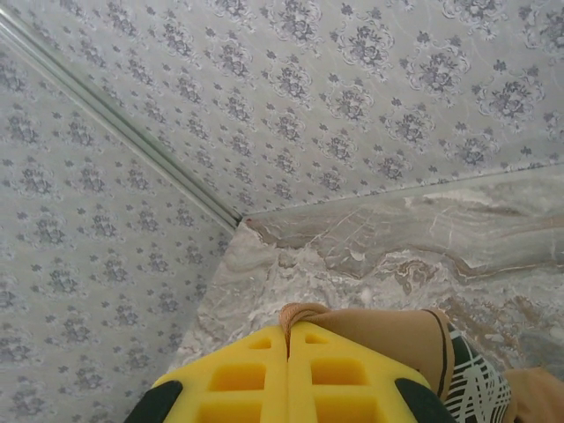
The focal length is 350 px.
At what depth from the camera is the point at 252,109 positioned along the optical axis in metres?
0.539

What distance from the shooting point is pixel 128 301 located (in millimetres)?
654

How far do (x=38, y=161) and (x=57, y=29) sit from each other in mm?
216

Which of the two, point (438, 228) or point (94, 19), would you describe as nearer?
point (438, 228)

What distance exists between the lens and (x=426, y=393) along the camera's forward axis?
0.059m

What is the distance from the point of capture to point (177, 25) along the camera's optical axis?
18.16 inches

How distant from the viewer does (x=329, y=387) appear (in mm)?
62

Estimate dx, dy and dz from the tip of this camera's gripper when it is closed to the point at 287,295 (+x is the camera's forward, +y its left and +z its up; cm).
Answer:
(46.1, -0.6, -9.9)

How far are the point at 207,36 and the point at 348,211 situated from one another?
0.342 metres

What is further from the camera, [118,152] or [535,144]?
[118,152]

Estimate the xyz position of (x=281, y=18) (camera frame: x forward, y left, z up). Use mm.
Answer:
(403, 2, 228)

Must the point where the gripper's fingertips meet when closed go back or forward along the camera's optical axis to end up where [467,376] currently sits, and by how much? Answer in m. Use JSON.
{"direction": "forward", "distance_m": 0.022}

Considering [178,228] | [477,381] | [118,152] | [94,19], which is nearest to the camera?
[477,381]

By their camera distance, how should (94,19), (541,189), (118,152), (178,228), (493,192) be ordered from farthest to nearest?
(178,228) > (118,152) > (94,19) > (493,192) > (541,189)

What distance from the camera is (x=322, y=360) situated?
71 millimetres

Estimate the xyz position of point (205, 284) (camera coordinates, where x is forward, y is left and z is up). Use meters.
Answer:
(0.784, 0.177, -0.165)

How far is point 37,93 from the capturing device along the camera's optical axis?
582 mm

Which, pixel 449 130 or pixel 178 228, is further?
pixel 178 228

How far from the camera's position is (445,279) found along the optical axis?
408 mm

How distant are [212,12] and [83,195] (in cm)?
39.8

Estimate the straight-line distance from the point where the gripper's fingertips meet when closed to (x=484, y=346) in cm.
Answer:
33.3

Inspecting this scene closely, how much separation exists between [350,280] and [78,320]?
46.7 cm

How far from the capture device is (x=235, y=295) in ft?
2.083

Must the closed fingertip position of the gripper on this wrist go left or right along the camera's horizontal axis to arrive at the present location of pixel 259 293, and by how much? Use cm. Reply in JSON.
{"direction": "left", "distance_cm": 4.2}

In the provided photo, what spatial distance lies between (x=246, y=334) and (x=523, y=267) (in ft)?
1.297

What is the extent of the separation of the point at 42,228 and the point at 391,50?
591 mm

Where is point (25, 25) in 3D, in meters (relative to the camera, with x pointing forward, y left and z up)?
(0.558, 0.421, 0.304)
